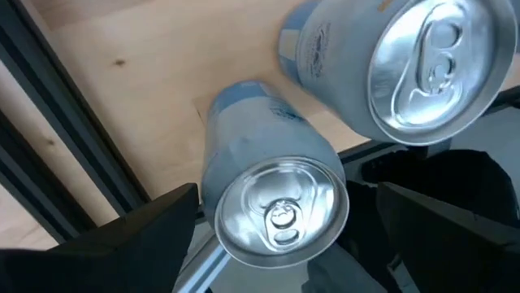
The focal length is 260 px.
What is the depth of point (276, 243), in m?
0.11
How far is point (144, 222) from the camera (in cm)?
6.9
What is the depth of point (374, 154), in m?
0.26
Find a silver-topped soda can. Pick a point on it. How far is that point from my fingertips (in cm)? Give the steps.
Where the fingertips would meet: at (286, 195), depth ≈ 11.0 cm
Silver-topped soda can: at (275, 198), depth ≈ 10.5 cm
Forward = object depth - fingertip depth = 10.5 - 11.0 = -0.5 cm
Right of the fingertips ≈ -0.5 cm
Down from the fingertips ≈ 0.0 cm
Total distance = √(forward² + right² + down²) = √((-0.5)² + (-0.5)² + 0.0²) = 0.7 cm
